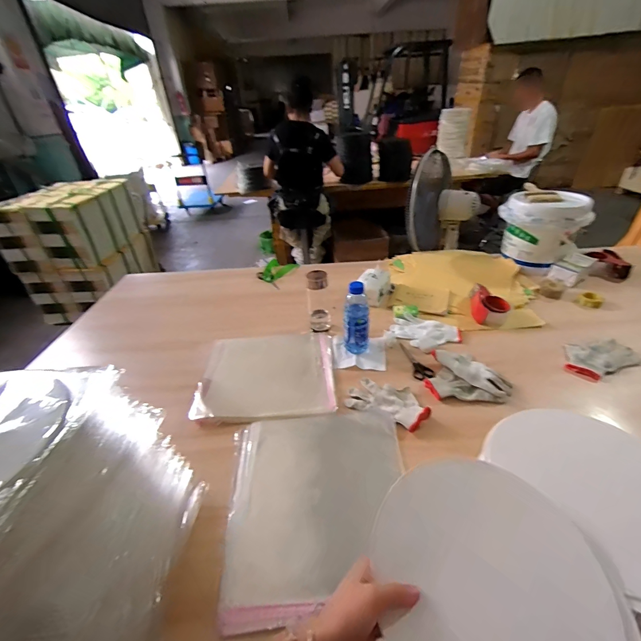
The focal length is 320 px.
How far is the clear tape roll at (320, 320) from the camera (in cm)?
101.0
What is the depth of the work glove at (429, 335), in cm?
94.9
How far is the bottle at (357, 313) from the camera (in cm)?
87.9
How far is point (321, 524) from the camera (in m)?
0.594
